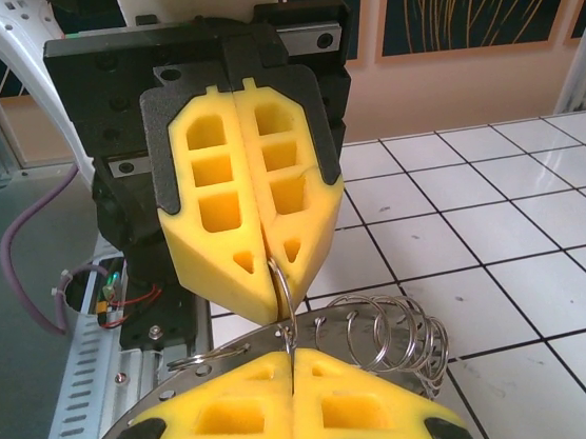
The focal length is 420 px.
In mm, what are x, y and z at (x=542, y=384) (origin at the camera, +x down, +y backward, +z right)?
(139, -350, 209)

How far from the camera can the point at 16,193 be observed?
0.605 m

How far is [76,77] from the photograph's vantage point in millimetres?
124

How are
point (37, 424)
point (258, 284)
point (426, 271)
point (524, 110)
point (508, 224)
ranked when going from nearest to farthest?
point (258, 284) < point (37, 424) < point (426, 271) < point (508, 224) < point (524, 110)

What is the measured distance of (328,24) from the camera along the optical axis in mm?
152

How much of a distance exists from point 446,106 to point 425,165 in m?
0.204

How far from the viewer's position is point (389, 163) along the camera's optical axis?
2.085 ft

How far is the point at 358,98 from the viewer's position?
2.366 feet

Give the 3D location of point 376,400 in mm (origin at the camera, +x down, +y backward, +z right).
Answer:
(30, -70, 14)

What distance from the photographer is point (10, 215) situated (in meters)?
0.560

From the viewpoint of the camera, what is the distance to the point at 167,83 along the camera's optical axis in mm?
123

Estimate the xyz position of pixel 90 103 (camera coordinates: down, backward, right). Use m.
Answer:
(-0.037, -0.131, -0.065)

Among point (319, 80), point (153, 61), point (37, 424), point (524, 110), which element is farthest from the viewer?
point (524, 110)

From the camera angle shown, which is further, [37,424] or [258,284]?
[37,424]

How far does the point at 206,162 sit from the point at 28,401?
14.02 inches

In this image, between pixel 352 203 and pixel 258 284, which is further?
pixel 352 203

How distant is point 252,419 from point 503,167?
0.640 m

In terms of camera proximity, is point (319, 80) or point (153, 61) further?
point (319, 80)

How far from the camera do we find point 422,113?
0.760 m

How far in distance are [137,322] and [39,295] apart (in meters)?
0.133

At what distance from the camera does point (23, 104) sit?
0.618 meters

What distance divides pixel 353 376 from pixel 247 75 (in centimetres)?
9.0

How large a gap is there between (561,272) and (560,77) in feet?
1.699
